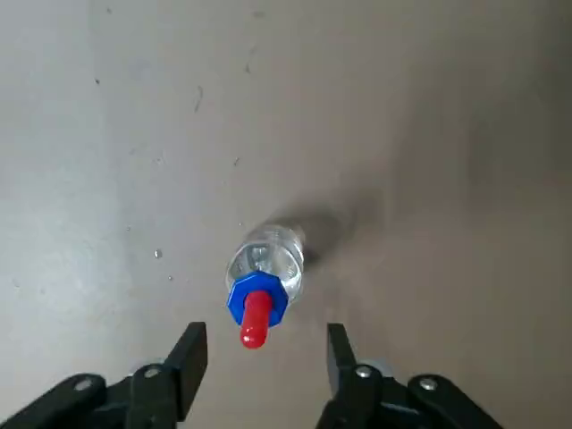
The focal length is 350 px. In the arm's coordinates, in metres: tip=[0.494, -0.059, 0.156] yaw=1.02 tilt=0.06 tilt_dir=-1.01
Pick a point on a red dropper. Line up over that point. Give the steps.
Red dropper: at (259, 299)
Going straight down, the gripper lands at: (275, 293)
Error right in the image ≈ -0.009 m
Error up in the image ≈ -0.001 m
Image right, in the arm's axes = (cos(yaw), sin(yaw)) = (cos(1.02), sin(1.02)) = (0.523, 0.852)
Image up, in the arm's axes = (-sin(yaw), cos(yaw)) = (-0.852, 0.523)
Move = error right × image right + error up × image up = -0.009 × (0.523, 0.852) + (-0.001) × (-0.852, 0.523) = (-0.004, -0.008) m
Goal = tip + move = (0.494, -0.059) + (-0.004, -0.008) = (0.490, -0.067) m
Distance to move = √((-0.004)² + (-0.008)²) = 0.009 m
Lined up to begin with (within 0.02 m)? 0.009 < 0.02, so yes
